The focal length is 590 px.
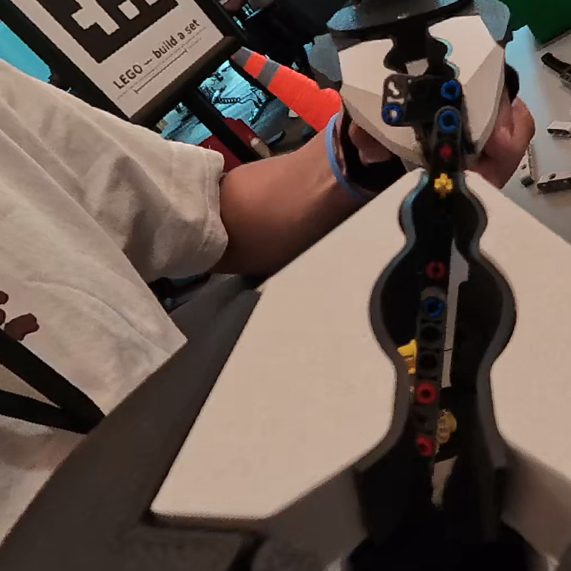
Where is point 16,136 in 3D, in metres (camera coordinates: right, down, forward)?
(-0.163, -0.100, 0.439)

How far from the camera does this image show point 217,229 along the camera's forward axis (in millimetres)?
523

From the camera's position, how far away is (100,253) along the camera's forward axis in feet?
1.443

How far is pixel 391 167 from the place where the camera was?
273mm

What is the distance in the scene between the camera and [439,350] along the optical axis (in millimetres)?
151

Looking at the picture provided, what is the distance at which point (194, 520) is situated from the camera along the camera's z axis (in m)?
0.071

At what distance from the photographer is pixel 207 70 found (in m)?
0.865

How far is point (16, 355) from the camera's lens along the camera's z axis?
1.156 feet

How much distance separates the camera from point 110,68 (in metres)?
0.794

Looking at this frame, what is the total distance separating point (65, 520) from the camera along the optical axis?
0.074m

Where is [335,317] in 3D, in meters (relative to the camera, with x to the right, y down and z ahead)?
(0.009, 0.004, 0.091)
